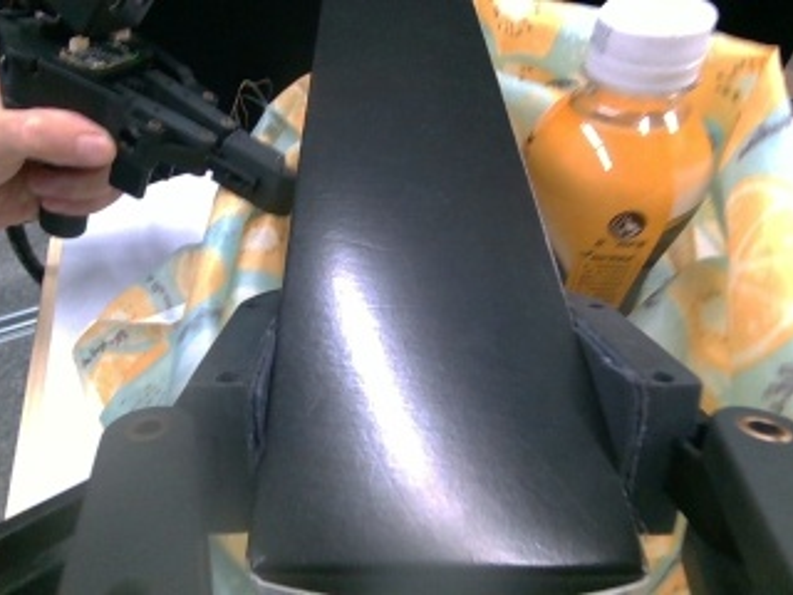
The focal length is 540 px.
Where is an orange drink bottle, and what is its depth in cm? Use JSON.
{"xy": [618, 147], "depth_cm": 16.0}
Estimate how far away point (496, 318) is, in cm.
8.9
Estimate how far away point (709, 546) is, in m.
0.063
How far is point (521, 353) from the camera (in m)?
0.084
